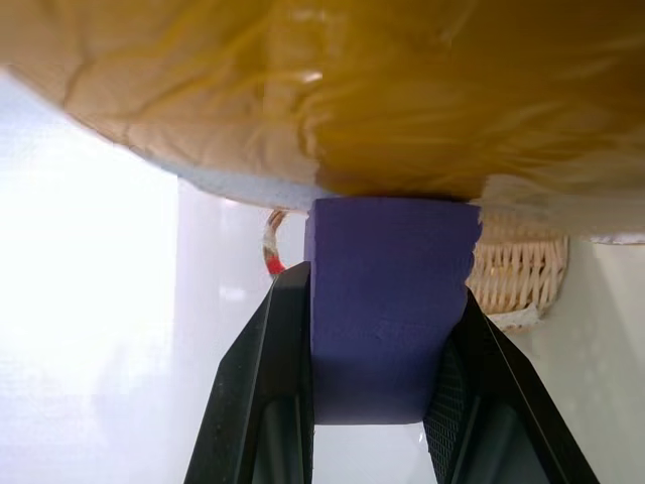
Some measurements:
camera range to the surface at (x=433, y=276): 0.065 metres.
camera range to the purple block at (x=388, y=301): 0.066 metres.
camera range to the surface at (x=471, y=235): 0.065 metres.
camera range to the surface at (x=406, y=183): 0.063 metres.
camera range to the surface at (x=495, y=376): 0.063 metres.
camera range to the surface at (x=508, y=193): 0.067 metres.
